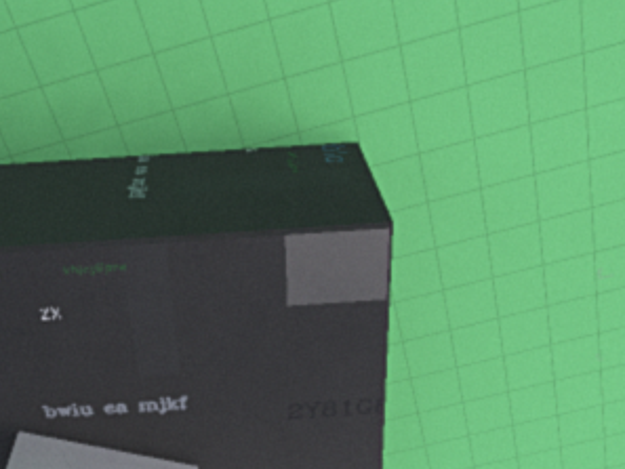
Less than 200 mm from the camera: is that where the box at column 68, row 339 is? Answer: yes
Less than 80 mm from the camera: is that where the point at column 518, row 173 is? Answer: no
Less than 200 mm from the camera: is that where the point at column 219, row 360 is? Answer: yes
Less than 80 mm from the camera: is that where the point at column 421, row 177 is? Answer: no
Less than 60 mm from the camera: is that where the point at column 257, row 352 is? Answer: no
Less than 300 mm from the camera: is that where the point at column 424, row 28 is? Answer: yes
